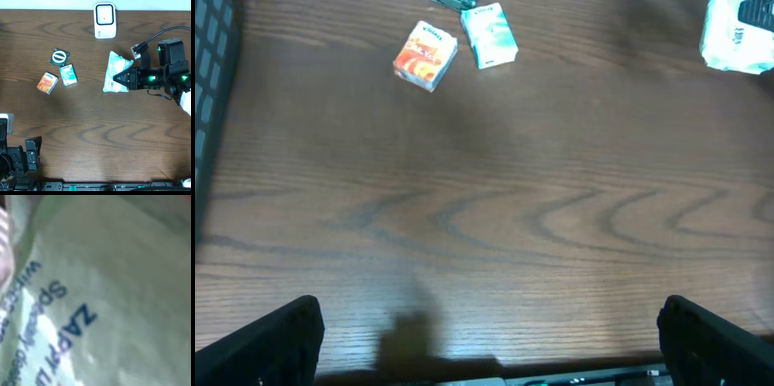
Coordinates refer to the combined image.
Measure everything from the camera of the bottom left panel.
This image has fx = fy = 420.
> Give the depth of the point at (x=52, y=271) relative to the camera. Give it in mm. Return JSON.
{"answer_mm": 65}
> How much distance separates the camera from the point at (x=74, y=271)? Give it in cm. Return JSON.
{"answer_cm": 6.4}
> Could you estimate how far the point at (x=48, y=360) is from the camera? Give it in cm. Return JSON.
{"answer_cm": 6.2}
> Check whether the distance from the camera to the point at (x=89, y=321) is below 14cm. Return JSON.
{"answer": true}
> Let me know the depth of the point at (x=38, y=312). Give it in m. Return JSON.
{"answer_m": 0.064}
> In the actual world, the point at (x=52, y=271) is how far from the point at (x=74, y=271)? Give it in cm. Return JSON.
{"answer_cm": 0.3}
